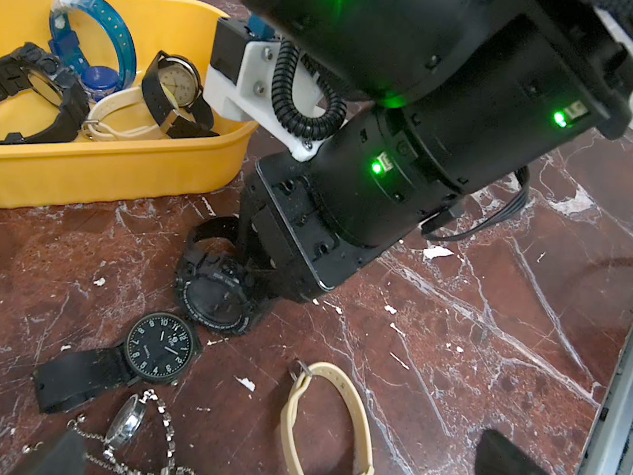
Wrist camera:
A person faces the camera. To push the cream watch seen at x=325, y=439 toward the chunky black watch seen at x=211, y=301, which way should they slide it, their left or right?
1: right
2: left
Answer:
1
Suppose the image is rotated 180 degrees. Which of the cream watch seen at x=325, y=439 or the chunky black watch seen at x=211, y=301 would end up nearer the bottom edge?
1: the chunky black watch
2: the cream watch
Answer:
1
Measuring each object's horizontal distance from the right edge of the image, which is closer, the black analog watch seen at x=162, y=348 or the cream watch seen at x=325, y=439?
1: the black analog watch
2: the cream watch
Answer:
2
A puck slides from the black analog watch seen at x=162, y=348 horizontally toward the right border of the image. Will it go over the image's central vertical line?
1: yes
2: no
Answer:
1
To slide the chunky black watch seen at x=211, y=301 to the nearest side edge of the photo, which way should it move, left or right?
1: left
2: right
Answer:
1
